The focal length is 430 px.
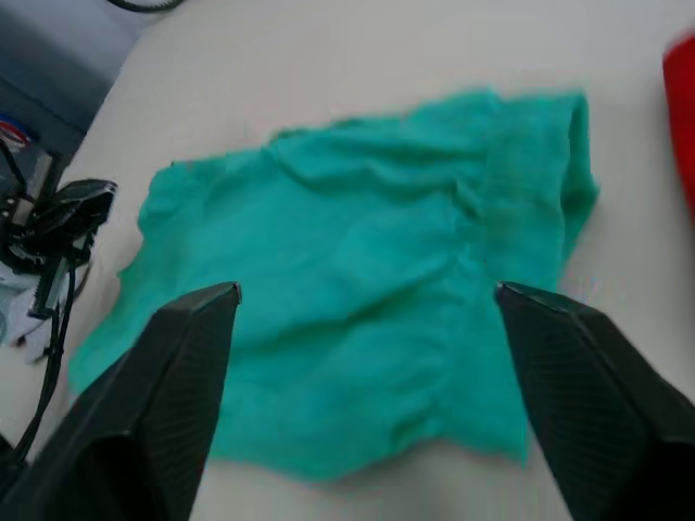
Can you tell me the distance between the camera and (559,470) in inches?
2.93

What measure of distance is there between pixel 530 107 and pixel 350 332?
12.8cm

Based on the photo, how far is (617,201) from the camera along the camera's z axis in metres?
0.16

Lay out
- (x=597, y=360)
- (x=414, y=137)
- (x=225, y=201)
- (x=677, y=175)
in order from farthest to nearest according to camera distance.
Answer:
(x=225, y=201)
(x=414, y=137)
(x=677, y=175)
(x=597, y=360)

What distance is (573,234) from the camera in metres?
0.17

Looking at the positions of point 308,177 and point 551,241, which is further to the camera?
point 308,177

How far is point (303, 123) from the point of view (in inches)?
14.18

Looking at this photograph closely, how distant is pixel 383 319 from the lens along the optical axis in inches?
7.48

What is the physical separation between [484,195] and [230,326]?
5.07 inches

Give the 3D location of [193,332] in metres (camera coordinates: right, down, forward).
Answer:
(-0.026, 0.012, 0.071)

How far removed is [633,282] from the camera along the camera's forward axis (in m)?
0.15

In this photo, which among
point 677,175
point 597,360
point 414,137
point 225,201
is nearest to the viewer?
point 597,360

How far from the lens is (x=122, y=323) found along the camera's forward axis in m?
0.34

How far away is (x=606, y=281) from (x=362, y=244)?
0.11 meters

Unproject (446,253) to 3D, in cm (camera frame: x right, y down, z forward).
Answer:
(4.3, -0.2, 18.7)

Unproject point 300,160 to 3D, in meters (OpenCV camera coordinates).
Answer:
(-0.030, -0.062, 0.268)

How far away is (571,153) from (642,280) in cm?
5.7

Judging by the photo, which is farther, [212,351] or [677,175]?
[677,175]

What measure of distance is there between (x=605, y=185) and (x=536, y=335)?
11.7cm

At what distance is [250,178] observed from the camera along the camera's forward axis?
11.90 inches

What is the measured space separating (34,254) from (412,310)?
0.863ft

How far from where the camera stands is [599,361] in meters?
0.06

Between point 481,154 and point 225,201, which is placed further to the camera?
point 225,201
